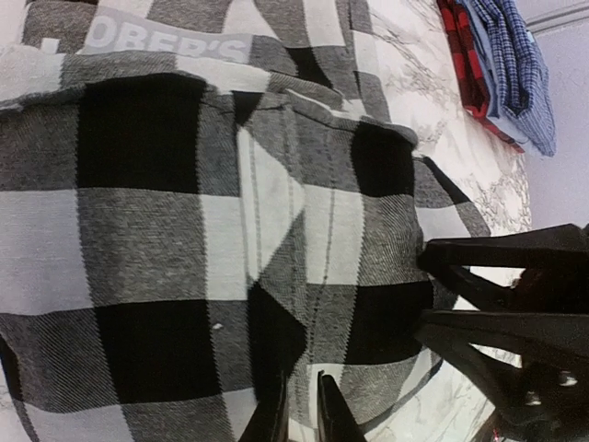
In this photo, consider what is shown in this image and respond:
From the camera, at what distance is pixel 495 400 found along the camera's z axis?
10.1 centimetres

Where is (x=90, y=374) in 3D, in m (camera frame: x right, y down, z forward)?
(-0.071, 0.050, 0.081)

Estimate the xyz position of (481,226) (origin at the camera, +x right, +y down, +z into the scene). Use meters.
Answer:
(0.110, 0.000, 0.166)

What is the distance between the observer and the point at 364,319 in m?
0.123

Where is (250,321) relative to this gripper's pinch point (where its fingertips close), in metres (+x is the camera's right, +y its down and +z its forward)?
(-0.020, -0.018, 0.019)

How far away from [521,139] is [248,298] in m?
0.434

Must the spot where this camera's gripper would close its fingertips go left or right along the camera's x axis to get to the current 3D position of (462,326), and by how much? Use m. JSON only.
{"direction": "right", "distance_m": 0.055}

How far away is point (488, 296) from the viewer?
132 mm

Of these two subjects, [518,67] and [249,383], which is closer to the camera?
[249,383]

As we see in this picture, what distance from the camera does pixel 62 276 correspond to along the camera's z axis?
74 millimetres

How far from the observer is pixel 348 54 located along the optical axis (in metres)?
0.182

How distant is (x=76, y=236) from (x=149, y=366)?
0.051 metres

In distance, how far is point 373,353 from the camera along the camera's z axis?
12.6 cm

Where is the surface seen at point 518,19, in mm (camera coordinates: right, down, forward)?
(248, -236, 238)

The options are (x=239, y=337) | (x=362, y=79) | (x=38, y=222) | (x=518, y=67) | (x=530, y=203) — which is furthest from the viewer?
(x=530, y=203)

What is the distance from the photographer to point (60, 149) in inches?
2.77

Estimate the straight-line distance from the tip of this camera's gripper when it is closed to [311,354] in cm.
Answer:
3.0

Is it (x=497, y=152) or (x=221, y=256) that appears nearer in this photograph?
(x=221, y=256)

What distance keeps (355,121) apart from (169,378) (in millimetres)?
131

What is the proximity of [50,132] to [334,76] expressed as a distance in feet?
0.515

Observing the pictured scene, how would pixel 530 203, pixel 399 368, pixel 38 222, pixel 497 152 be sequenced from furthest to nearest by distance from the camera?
pixel 530 203, pixel 497 152, pixel 399 368, pixel 38 222

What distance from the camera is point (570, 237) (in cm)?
10.2

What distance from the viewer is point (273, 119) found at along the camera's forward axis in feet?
0.366

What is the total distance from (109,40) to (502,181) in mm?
479

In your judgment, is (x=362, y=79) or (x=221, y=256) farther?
(x=362, y=79)

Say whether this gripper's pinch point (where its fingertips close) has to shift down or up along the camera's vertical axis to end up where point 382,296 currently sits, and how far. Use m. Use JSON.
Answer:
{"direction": "up", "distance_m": 0.024}

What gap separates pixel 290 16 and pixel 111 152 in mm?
136
